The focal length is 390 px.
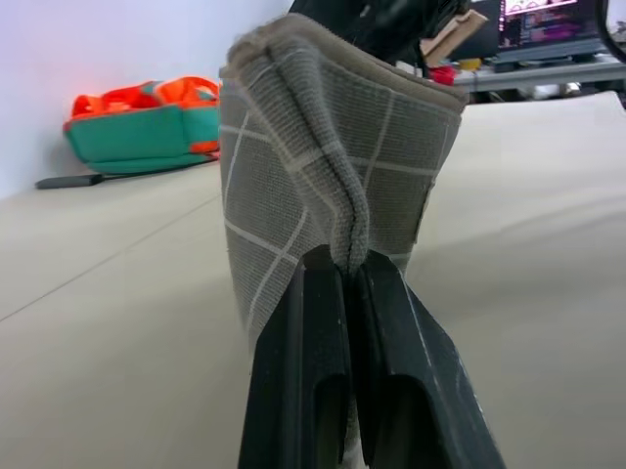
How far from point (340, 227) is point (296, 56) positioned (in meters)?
0.033

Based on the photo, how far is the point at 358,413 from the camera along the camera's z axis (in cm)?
6.7

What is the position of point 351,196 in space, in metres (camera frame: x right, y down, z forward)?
(0.008, -0.008, 0.074)

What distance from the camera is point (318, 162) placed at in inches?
2.88

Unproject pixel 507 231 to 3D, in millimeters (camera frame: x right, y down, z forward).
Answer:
(141, -4, 276)

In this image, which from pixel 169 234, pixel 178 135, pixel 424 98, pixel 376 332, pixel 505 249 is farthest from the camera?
pixel 178 135

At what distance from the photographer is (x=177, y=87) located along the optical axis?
632 mm

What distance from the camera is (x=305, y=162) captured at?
74 millimetres

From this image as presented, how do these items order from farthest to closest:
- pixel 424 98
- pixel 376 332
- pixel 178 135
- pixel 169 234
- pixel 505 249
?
1. pixel 178 135
2. pixel 169 234
3. pixel 505 249
4. pixel 424 98
5. pixel 376 332

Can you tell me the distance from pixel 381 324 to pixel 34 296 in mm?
319

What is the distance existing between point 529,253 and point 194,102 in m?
0.533

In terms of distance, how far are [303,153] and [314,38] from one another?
0.026 metres

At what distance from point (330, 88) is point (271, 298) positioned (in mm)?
65

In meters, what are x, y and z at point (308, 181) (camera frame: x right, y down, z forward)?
(0.000, -0.011, 0.076)

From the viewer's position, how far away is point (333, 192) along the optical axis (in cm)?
7.4

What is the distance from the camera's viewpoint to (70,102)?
26.36 inches

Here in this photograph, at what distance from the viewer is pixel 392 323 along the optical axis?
6.4cm

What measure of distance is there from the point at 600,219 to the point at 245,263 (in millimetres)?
275

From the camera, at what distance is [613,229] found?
10.29 inches

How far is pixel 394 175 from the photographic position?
119 mm

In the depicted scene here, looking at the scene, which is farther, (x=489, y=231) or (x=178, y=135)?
(x=178, y=135)

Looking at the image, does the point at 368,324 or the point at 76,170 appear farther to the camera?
the point at 76,170

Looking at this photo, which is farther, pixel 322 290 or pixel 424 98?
pixel 424 98
